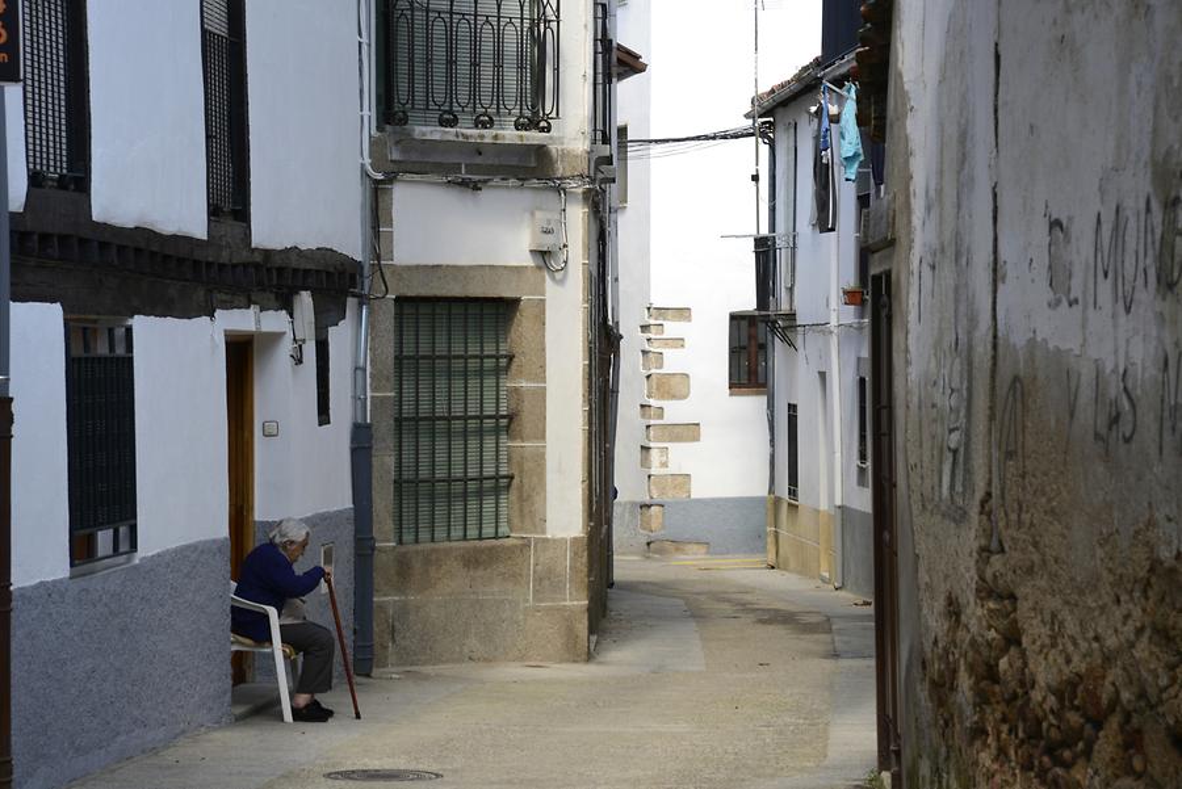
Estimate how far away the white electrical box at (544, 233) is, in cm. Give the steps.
Edge pixels: (545, 210), (545, 252)
Actual size ≈ 32.7 cm
Size in pixels = 252 − 210 = 42 px
Focal length ≈ 2030 px
Distance = focal length × actual size ÷ size in pixels = 2030 × 32.7 ÷ 42 = 1580.5 cm
